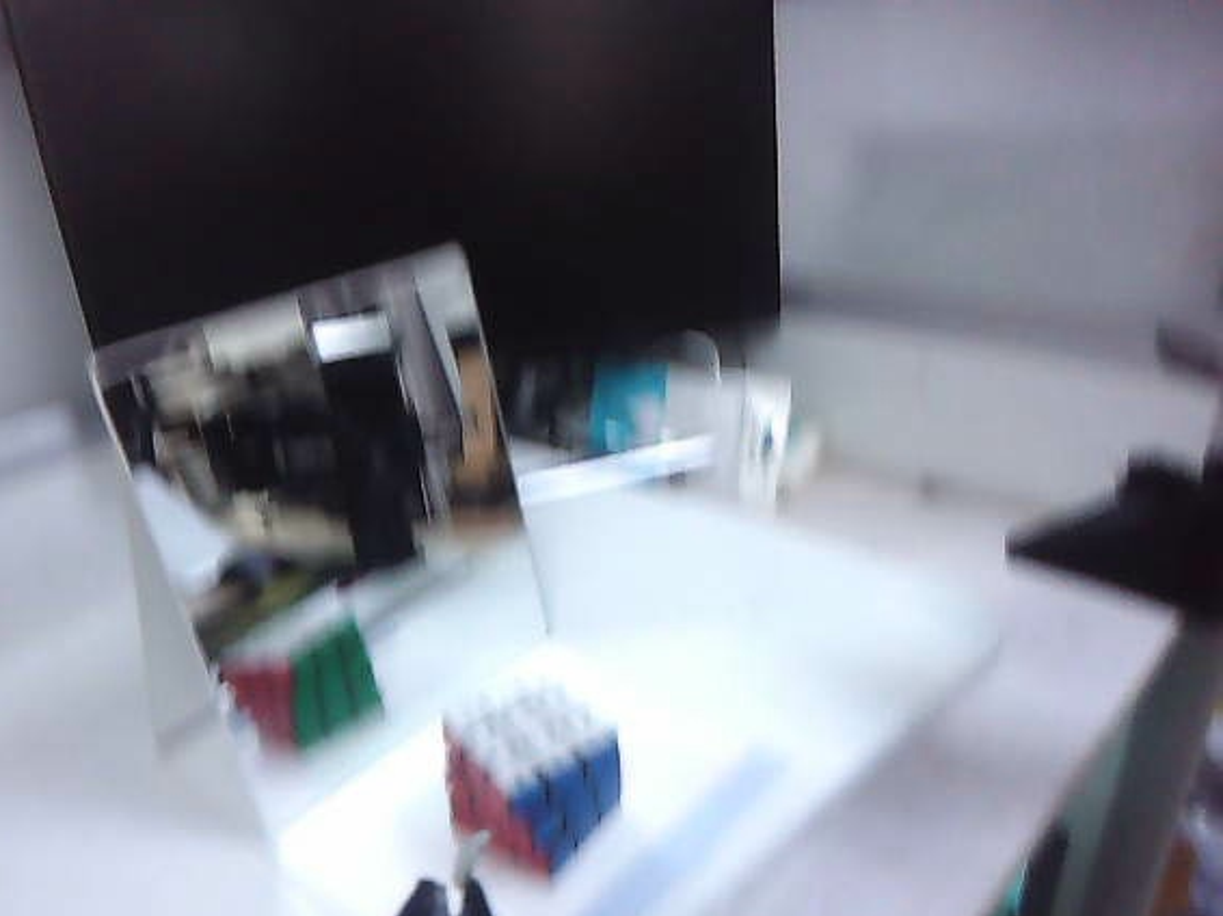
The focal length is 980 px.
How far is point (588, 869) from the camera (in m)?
0.43
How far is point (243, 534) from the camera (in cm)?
44.4
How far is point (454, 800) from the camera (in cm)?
44.8
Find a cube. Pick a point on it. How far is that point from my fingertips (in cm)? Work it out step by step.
Where the fingertips would meet: at (453, 914), depth ~ 9.5 cm
Cube: at (534, 768), depth ~ 40.5 cm
Forward = object depth - fingertip depth = 40.5 - 9.5 = 31.0 cm
Right of the fingertips ~ 0.3 cm
Down from the fingertips ~ 6.4 cm
Distance = sqrt(forward**2 + right**2 + down**2) = sqrt(31.0**2 + 0.3**2 + 6.4**2) = 31.7 cm
